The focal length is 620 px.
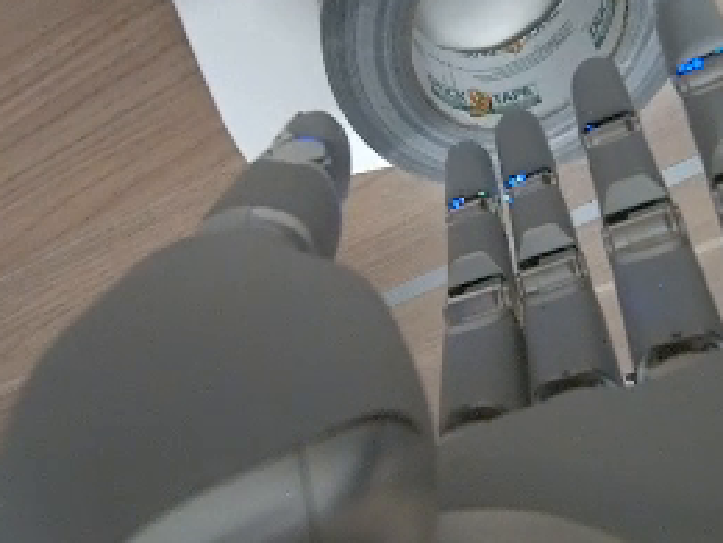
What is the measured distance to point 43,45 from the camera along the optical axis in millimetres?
262

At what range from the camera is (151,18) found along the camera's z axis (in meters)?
0.257

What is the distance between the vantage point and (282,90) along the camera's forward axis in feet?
0.933

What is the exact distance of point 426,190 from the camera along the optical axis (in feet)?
1.166

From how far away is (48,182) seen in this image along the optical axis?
0.317m

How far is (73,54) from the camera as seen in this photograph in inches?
10.44
